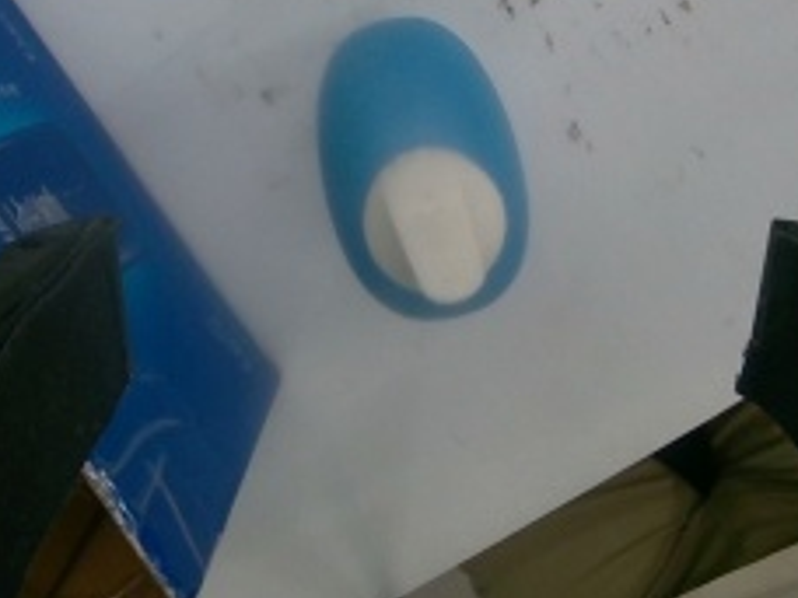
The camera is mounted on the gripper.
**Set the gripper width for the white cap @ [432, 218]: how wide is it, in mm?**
approximately 34 mm

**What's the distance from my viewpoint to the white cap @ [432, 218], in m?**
approximately 0.168 m

